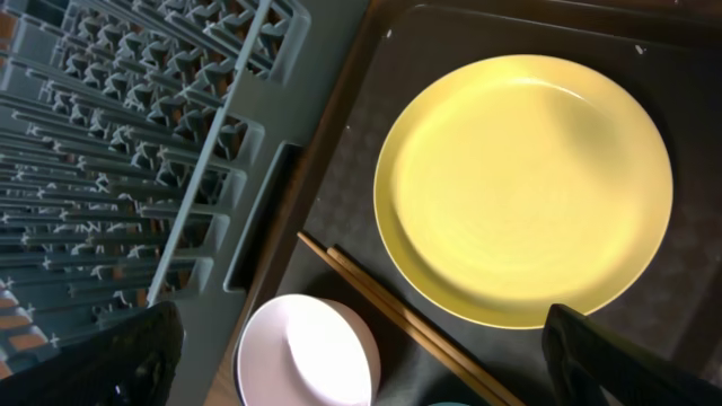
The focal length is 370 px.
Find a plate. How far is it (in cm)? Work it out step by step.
Position in the image: (522, 182)
Endpoints: (522, 55), (522, 327)
Apparent size = 327 − 55 = 272 px
Physical size ≈ 18.6 cm
Distance from the camera = focal length × physical size ÷ apparent size = 370 × 18.6 ÷ 272 = 25.3 cm
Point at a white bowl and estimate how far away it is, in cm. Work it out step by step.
Position in the image: (307, 361)
Endpoints: (238, 350), (377, 350)
Apparent size = 377 − 238 = 139 px
Physical size ≈ 11.3 cm
Distance from the camera = focal length × physical size ÷ apparent size = 370 × 11.3 ÷ 139 = 30.1 cm
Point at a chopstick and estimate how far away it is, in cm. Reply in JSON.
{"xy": [480, 381], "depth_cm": 25.8}
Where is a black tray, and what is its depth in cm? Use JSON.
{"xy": [656, 51], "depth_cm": 23.4}
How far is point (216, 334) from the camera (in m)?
0.347
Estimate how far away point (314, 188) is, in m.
0.338
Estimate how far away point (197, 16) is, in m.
0.404
